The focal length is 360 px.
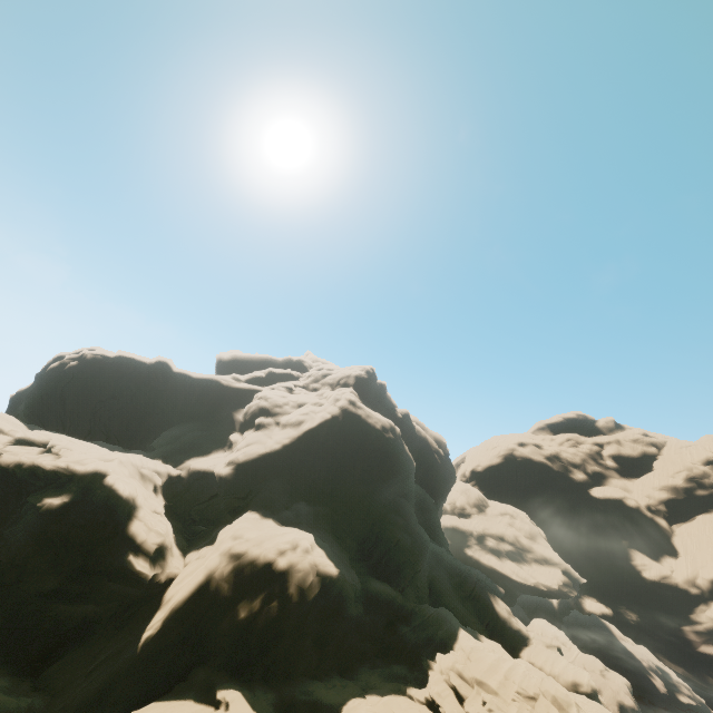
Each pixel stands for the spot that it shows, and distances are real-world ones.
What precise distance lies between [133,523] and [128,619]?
5.84 m

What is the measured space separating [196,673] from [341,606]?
9.97 meters

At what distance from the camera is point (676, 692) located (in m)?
60.1

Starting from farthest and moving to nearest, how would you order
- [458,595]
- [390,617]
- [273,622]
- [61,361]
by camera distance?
[61,361] > [458,595] > [390,617] > [273,622]

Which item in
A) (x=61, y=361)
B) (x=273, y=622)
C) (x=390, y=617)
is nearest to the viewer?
(x=273, y=622)

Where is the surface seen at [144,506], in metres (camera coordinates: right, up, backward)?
(-14.72, -10.40, -24.73)

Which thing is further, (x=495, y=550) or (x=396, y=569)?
(x=495, y=550)

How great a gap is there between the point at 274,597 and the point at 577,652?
57.7 m

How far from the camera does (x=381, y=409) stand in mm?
56125

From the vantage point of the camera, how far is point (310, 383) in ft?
184

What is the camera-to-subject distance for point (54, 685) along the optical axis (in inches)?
790

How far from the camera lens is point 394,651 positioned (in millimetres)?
26734

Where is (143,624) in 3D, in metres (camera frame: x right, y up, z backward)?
(-12.67, -15.91, -21.17)

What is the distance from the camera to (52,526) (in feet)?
68.3

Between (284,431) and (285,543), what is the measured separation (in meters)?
14.9

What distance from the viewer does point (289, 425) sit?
40531mm

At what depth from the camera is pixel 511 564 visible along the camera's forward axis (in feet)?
240

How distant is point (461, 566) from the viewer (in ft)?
149

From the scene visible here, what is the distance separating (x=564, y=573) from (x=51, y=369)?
94.3m

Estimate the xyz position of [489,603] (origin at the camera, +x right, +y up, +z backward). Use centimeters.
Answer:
(1557, -2886, -4169)

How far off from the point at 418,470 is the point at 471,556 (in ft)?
113

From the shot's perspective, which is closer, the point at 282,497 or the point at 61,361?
the point at 282,497

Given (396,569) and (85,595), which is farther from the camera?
(396,569)
